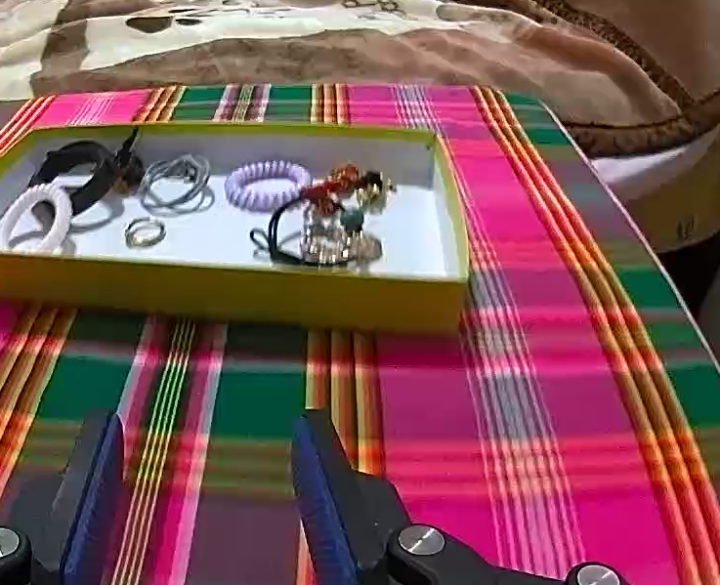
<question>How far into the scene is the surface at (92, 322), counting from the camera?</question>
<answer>about 26.8 centimetres</answer>
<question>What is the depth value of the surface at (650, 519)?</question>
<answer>about 20.7 centimetres</answer>
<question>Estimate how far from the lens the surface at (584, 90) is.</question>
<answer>about 71.9 centimetres</answer>
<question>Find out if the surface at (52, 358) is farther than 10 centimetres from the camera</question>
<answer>yes</answer>
